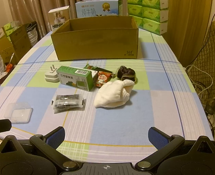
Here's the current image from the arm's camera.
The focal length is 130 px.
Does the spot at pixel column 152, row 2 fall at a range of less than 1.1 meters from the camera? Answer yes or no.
yes

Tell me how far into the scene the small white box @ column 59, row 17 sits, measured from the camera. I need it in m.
roughly 0.667 meters

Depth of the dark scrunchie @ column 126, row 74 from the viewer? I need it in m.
roughly 0.373 meters

